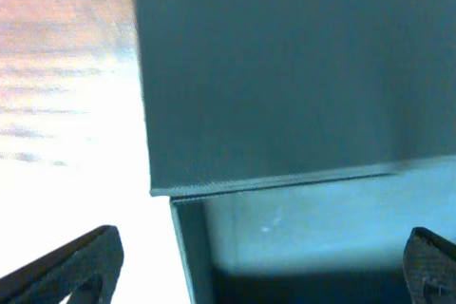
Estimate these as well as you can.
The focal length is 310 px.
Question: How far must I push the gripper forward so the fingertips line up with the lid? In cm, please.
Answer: 2.6

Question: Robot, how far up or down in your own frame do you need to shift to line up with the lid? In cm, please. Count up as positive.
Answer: +4.7

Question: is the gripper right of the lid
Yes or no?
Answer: No.

